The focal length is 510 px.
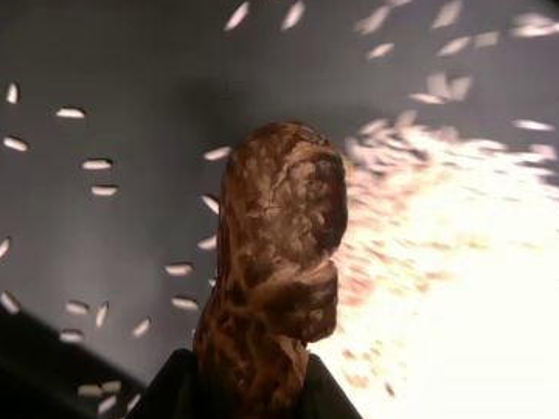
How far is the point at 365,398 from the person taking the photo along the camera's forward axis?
14.7 cm

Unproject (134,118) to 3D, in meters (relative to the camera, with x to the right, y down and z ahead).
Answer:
(-0.037, -0.023, 0.124)

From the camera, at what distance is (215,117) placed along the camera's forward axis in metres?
0.125

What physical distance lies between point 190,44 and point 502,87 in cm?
7.6

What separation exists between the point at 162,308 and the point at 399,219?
0.068m

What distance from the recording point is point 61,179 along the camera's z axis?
128 millimetres

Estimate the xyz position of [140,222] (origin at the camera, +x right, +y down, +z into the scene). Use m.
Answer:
(-0.037, 0.003, 0.132)

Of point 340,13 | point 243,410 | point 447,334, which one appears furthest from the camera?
point 447,334

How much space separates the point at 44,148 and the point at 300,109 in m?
0.066

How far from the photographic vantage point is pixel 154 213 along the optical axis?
0.431 feet

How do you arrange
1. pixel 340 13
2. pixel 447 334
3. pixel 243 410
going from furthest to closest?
pixel 447 334 → pixel 340 13 → pixel 243 410

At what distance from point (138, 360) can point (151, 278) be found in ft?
0.087

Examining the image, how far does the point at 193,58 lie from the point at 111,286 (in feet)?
0.215

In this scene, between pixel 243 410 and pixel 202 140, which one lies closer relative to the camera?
pixel 243 410

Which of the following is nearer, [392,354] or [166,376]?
[166,376]

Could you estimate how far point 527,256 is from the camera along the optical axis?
136 millimetres

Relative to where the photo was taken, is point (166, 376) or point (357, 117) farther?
point (357, 117)

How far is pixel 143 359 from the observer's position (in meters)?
0.144

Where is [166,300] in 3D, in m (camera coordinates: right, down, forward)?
(-0.031, 0.025, 0.139)

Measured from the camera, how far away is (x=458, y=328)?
14.0cm

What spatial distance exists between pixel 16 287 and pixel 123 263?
3.2 cm

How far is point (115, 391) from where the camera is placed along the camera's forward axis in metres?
0.147

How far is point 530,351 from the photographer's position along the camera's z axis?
144 mm
